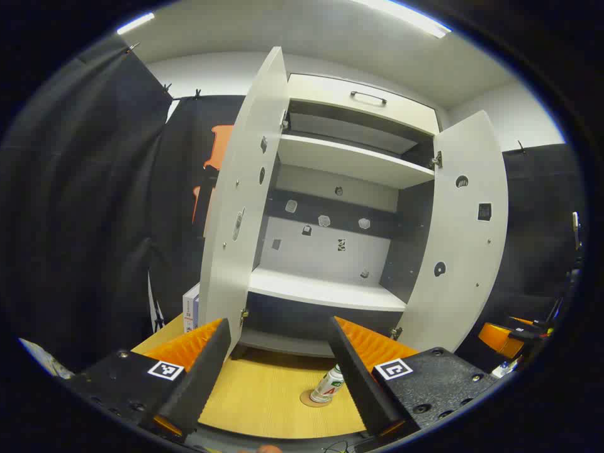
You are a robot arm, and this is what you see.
Taking depth into account, the white box located at (190, 308) and point (169, 255) are 39.5 cm apart.
Taking depth into account, point (177, 133) and point (121, 253) are 54.5 cm apart.
Taking depth into account, point (146, 171) and point (133, 271) are 42.1 cm apart.
Taking depth into account, point (184, 289) and point (178, 202) are 33.8 cm apart.
Of the two, point (121, 253) and the white box located at (190, 308), the one nearest the camera is the white box located at (190, 308).
From the viewpoint of this photo, point (177, 133) is 56.5 cm away.
The distance from the camera to point (133, 271) comes out to 51.5 cm.
Point (178, 202) is at a depth of 56.7 cm.
